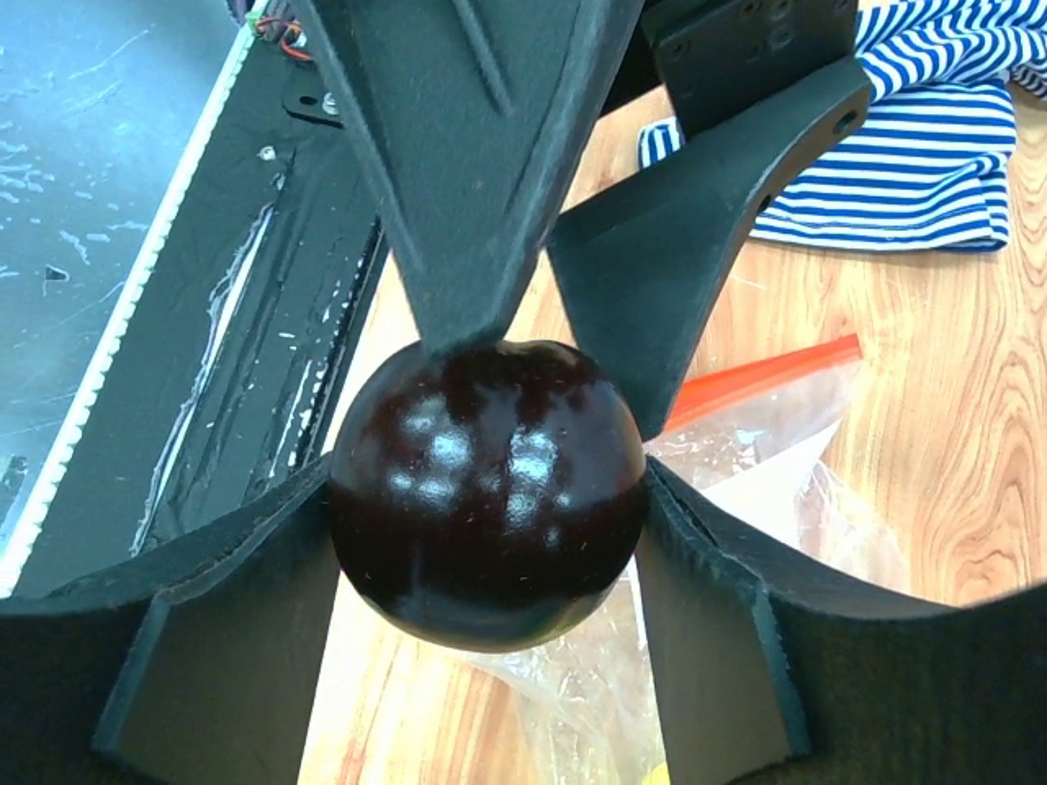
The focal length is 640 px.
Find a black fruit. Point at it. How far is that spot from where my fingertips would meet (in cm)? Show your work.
Where the fingertips would meet: pixel (491, 472), depth ≈ 14.9 cm
Black fruit: pixel (488, 491), depth ≈ 10.2 cm
Forward = object depth − fingertip depth = 10.2 − 14.9 = -4.7 cm
Right of the fingertips ≈ 0.2 cm
Down from the fingertips ≈ -0.3 cm
Total distance = √(forward² + right² + down²) = √((-4.7)² + 0.2² + (-0.3)²) = 4.7 cm
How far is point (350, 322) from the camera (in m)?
0.367
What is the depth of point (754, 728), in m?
0.072
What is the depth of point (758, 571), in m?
0.082
